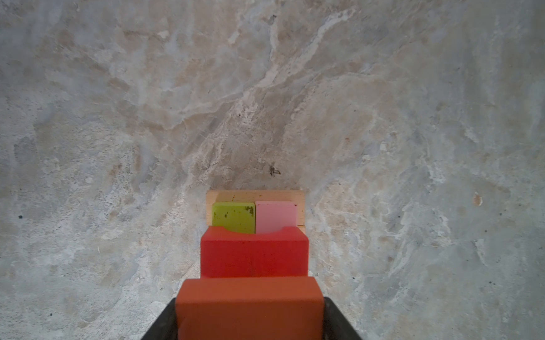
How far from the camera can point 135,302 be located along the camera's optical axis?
157 mm

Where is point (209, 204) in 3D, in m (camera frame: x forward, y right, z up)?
(0.151, -0.048, -0.025)

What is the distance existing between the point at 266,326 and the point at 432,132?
196mm

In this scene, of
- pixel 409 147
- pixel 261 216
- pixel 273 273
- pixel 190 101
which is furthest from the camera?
pixel 409 147

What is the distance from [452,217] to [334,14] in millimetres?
185

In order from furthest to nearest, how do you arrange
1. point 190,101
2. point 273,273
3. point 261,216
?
1. point 190,101
2. point 261,216
3. point 273,273

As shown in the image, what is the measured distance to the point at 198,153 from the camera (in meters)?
0.166

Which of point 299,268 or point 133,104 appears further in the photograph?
point 133,104

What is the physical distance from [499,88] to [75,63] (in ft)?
1.114

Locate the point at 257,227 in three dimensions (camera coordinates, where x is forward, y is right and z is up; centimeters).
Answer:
(14.1, -1.1, -3.8)

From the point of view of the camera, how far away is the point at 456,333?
0.631 feet

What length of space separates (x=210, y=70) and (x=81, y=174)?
0.129 m

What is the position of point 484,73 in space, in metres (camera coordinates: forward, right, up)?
(0.197, 0.170, 0.071)

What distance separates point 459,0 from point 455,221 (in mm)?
166

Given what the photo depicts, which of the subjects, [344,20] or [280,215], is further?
[344,20]

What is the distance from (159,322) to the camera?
0.060m

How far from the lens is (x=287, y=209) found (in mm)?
145

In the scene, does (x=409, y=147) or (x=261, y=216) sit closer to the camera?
(x=261, y=216)

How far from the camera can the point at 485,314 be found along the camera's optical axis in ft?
0.643

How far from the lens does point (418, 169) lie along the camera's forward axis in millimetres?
189

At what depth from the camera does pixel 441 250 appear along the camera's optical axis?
0.627 ft

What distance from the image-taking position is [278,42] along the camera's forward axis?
0.576ft

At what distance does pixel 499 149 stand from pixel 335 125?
0.140 meters
